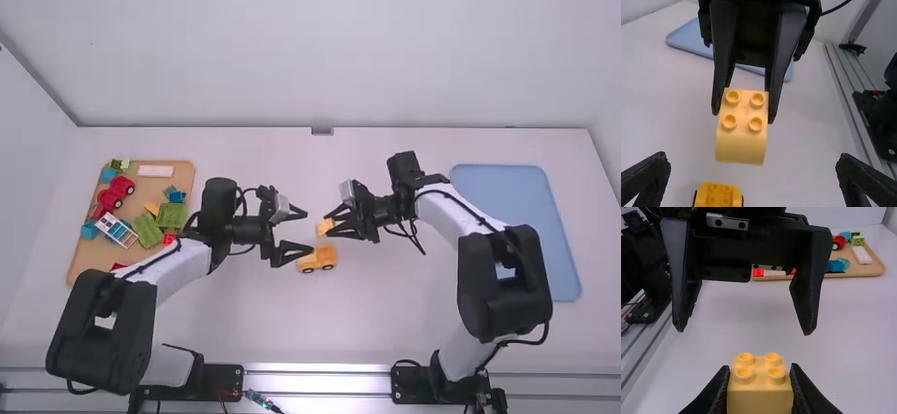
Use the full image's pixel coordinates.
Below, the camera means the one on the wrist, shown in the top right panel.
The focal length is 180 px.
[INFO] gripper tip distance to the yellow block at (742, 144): 1.8 centimeters.
